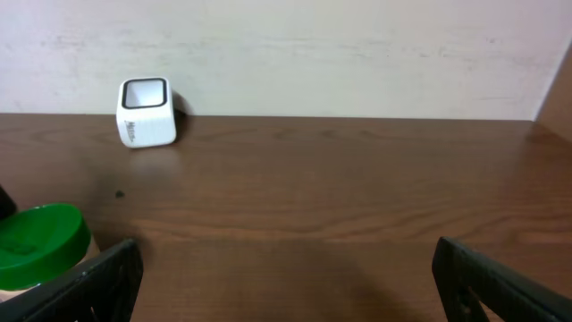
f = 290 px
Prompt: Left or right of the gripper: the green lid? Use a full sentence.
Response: To line up with the green lid, the gripper must shift left.

